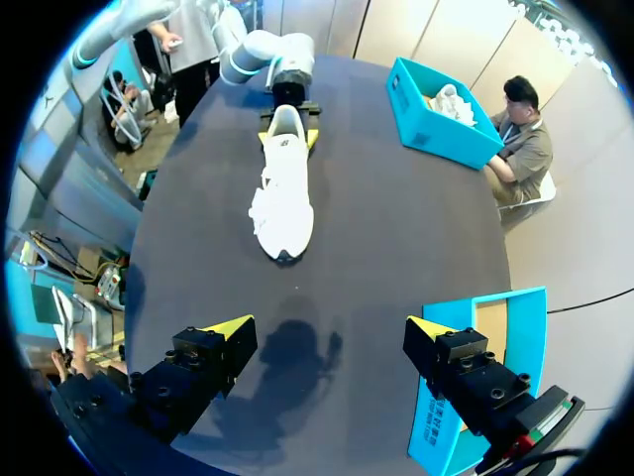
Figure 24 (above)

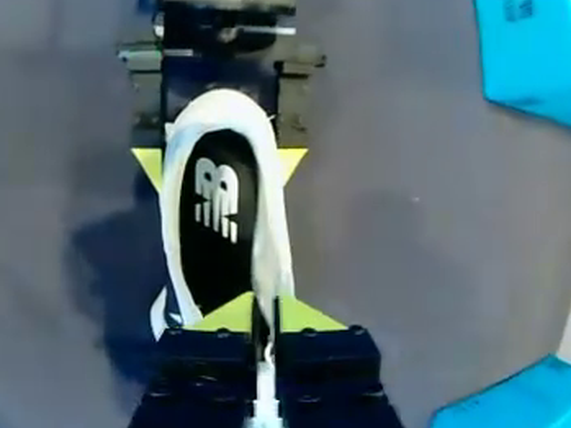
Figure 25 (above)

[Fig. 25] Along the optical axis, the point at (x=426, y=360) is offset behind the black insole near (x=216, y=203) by 13 centimeters.
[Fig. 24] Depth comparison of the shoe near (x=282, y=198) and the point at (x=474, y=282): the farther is the point at (x=474, y=282).
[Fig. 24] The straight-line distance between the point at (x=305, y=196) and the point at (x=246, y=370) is 32 centimeters.
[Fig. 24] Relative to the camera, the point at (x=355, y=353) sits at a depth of 33 centimeters.
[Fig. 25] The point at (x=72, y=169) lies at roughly 24 centimeters from the camera.
